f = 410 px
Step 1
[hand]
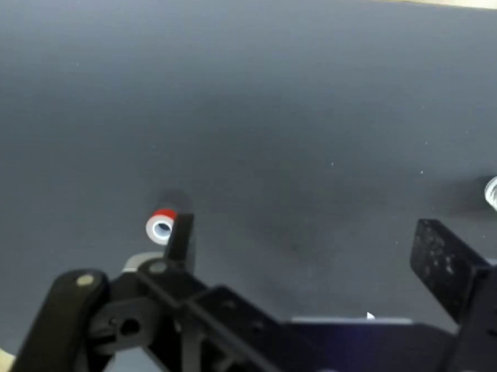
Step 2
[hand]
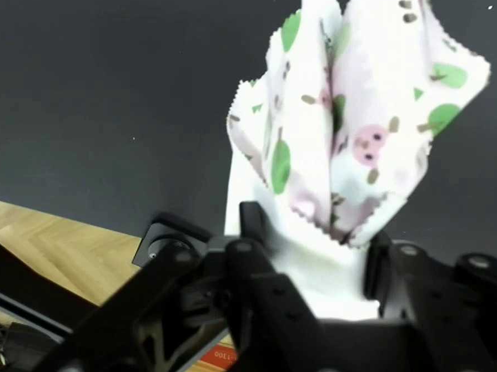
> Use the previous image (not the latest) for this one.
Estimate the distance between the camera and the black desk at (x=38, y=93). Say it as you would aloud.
twenty-three inches
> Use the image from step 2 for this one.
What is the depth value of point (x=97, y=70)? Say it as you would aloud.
fourteen inches
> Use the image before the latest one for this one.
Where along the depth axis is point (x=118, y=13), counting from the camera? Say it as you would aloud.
twenty-one inches
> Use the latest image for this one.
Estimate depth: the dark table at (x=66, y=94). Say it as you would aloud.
fifteen inches
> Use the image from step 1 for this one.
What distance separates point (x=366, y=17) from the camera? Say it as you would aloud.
twenty inches
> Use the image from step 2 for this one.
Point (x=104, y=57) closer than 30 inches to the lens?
yes
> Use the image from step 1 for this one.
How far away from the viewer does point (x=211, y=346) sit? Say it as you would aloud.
four inches
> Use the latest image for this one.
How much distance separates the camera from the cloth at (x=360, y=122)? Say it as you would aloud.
five inches
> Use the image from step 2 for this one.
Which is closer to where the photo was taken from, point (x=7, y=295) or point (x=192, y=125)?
point (x=7, y=295)
